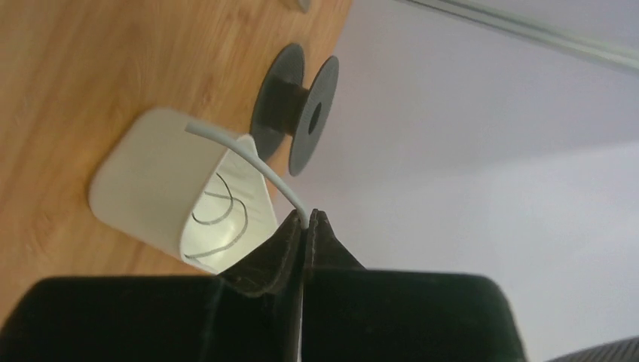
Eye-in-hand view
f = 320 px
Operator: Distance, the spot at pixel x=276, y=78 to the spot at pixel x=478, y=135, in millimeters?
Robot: 477 millimetres
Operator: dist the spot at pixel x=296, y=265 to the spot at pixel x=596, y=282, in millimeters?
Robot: 825 millimetres
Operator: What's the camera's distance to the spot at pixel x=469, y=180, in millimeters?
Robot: 694 millimetres
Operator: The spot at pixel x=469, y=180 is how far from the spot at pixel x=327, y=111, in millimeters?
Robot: 352 millimetres
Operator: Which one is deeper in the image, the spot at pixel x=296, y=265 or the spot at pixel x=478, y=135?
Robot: the spot at pixel x=478, y=135
